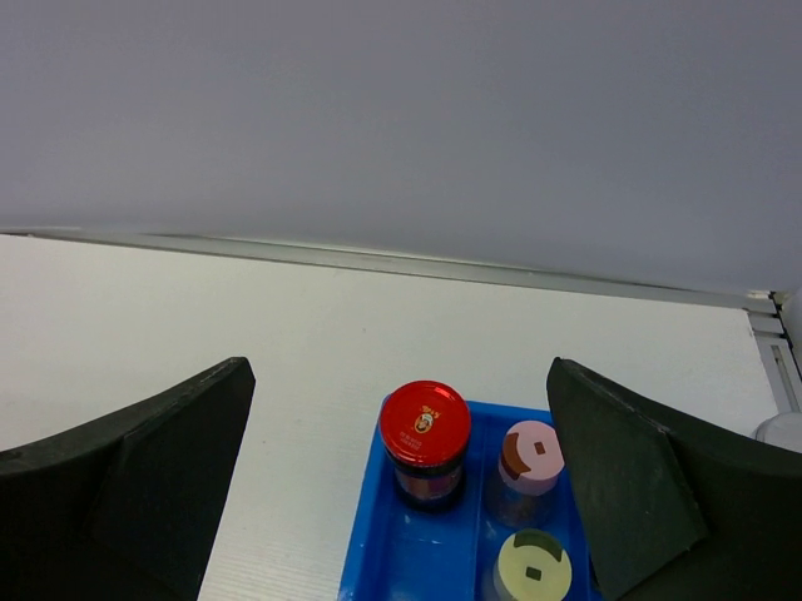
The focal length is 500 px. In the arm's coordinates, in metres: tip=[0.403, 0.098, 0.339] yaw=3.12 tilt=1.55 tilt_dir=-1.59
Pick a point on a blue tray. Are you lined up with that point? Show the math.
Blue tray: pixel (376, 564)
Going straight down, the gripper lands at: (421, 583)
Offset right in the image ≈ -0.035 m
Offset up in the image ≈ 0.011 m
Image right, in the arm's axes = (cos(yaw), sin(yaw)) = (cos(3.12), sin(3.12)) = (-1.000, 0.022)
Image up, in the arm's axes = (-sin(yaw), cos(yaw)) = (-0.022, -1.000)
Move = offset right × image right + offset up × image up = -0.035 × (-1.000, 0.022) + 0.011 × (-0.022, -1.000) = (0.035, -0.012) m
New position = tip + move = (0.403, 0.098) + (0.035, -0.012) = (0.438, 0.086) m
Distance to move = √(0.035² + (-0.012)²) = 0.037 m
Lined up (within 0.02 m)? 0.037 ≥ 0.02, so no
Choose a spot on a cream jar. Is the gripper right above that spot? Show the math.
Cream jar: pixel (533, 566)
Going straight down, the gripper lands at: (421, 583)
Offset right in the image ≈ 0.074 m
Offset up in the image ≈ -0.008 m (as if seen from straight overhead; perspective puts the point's pixel above the landing spot)
Image right, in the arm's axes = (cos(yaw), sin(yaw)) = (cos(3.12), sin(3.12)) = (-1.000, 0.022)
Image up, in the arm's axes = (-sin(yaw), cos(yaw)) = (-0.022, -1.000)
Move = offset right × image right + offset up × image up = 0.074 × (-1.000, 0.022) + (-0.008) × (-0.022, -1.000) = (-0.074, 0.010) m
New position = tip + move = (0.403, 0.098) + (-0.074, 0.010) = (0.329, 0.108) m
Distance to move = √((-0.074)² + 0.010²) = 0.075 m
Lined up (within 0.02 m)? 0.075 ≥ 0.02, so no
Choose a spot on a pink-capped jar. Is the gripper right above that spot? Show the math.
Pink-capped jar: pixel (531, 453)
Going straight down, the gripper lands at: (421, 583)
Offset right in the image ≈ 0.086 m
Offset up in the image ≈ 0.066 m
Image right, in the arm's axes = (cos(yaw), sin(yaw)) = (cos(3.12), sin(3.12)) = (-1.000, 0.022)
Image up, in the arm's axes = (-sin(yaw), cos(yaw)) = (-0.022, -1.000)
Move = offset right × image right + offset up × image up = 0.086 × (-1.000, 0.022) + 0.066 × (-0.022, -1.000) = (-0.087, -0.064) m
New position = tip + move = (0.403, 0.098) + (-0.087, -0.064) = (0.316, 0.034) m
Distance to move = √((-0.087)² + (-0.064)²) = 0.108 m
Lined up (within 0.02 m)? 0.108 ≥ 0.02, so no
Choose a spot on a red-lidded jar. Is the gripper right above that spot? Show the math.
Red-lidded jar: pixel (425, 432)
Going straight down, the gripper lands at: (421, 583)
Offset right in the image ≈ 0.007 m
Offset up in the image ≈ 0.072 m
Image right, in the arm's axes = (cos(yaw), sin(yaw)) = (cos(3.12), sin(3.12)) = (-1.000, 0.022)
Image up, in the arm's axes = (-sin(yaw), cos(yaw)) = (-0.022, -1.000)
Move = offset right × image right + offset up × image up = 0.007 × (-1.000, 0.022) + 0.072 × (-0.022, -1.000) = (-0.009, -0.072) m
New position = tip + move = (0.403, 0.098) + (-0.009, -0.072) = (0.394, 0.026) m
Distance to move = √((-0.009)² + (-0.072)²) = 0.073 m
Lined up (within 0.02 m)? 0.073 ≥ 0.02, so no
